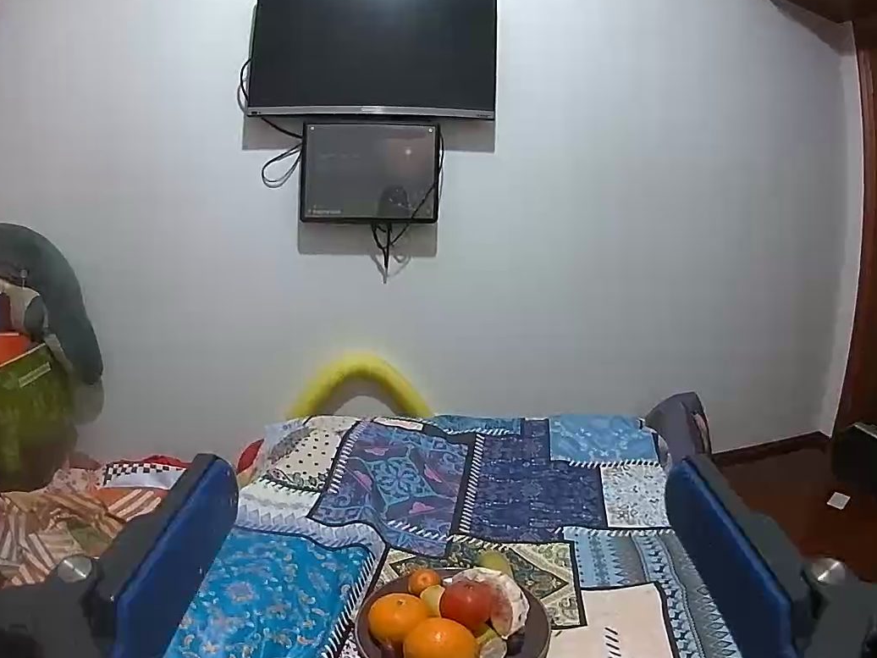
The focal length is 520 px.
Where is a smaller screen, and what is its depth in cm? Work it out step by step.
Position in the image: (370, 173)
Opposite edges: (302, 172), (437, 172)
Span in pixels = 437 - 302 = 135 px
True span: about 38.0 cm
Distance = focal length * true span / span in pixels = 520 * 38.0 / 135 = 146.4 cm
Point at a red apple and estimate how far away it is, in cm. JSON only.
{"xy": [471, 603], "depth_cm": 41.7}
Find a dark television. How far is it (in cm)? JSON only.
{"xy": [372, 48], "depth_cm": 135.3}
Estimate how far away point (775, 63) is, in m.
1.653
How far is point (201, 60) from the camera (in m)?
1.331
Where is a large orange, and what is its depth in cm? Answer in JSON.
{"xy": [442, 649], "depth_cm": 37.2}
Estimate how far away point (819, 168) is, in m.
1.768
